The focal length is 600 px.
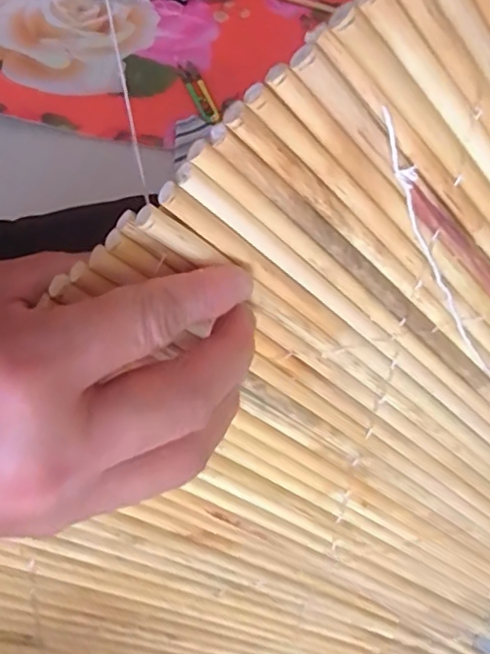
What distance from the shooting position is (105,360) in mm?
160

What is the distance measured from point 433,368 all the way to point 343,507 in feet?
0.306

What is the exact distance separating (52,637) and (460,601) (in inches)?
10.40

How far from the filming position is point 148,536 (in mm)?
294

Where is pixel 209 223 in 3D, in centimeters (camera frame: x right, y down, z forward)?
(-1.2, -3.3, 18.8)

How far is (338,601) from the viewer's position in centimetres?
40.4

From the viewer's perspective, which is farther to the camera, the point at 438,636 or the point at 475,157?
the point at 438,636

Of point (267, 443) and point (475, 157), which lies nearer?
point (475, 157)

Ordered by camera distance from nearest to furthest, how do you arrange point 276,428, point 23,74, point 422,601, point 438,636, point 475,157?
point 475,157 < point 276,428 < point 422,601 < point 438,636 < point 23,74

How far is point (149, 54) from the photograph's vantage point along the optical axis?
2.681ft

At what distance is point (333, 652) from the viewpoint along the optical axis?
45.0cm

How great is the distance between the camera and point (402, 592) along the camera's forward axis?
0.426 metres

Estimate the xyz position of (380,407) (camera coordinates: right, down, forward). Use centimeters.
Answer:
(5.6, 3.0, 28.9)

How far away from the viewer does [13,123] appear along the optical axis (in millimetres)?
749

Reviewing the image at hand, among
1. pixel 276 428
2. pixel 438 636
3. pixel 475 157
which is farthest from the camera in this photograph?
pixel 438 636

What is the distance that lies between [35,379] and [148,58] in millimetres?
783

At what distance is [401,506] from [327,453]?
76mm

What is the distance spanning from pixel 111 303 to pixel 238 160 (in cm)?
5.7

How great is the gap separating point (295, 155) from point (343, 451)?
0.530 feet

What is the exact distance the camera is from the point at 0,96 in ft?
2.476

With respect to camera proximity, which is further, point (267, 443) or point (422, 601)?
point (422, 601)

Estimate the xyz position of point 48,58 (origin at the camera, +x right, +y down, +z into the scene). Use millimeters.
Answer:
(-288, -394, 796)

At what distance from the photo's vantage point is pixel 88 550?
0.286 metres
